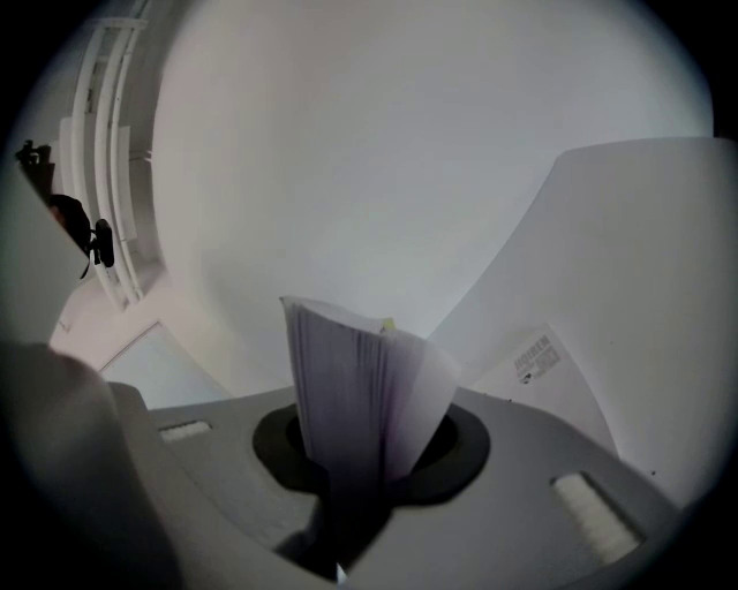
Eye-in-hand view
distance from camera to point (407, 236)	0.374 metres.
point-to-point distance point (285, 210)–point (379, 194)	0.264 metres.
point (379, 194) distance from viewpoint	0.341 metres.
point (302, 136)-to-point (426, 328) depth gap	0.185 metres.
